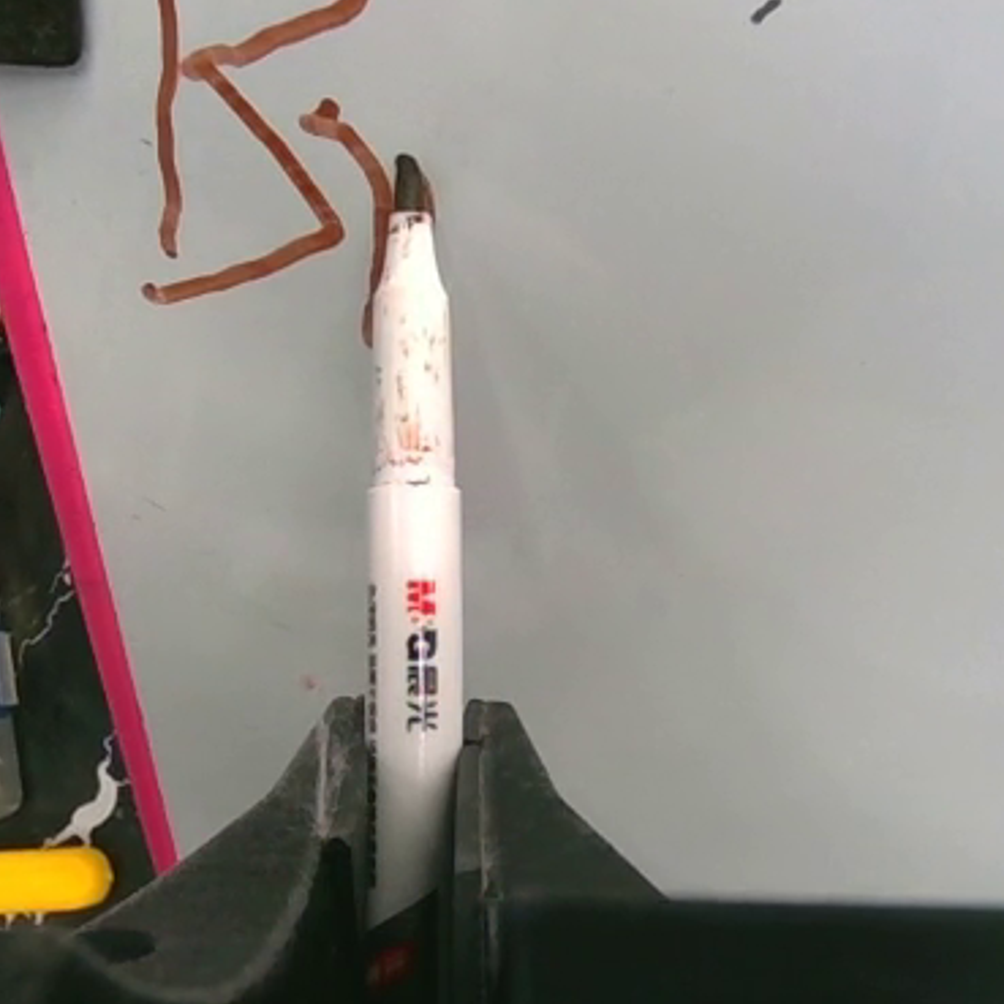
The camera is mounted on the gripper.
Longest side of the white marker at x=414, y=496 — how long, in cm? Roughly is fine. Leave out the unit.
7
How far is the white marker at x=414, y=496 from where the picture was taken, in cm? Roughly is fine. Leave out the unit.
12
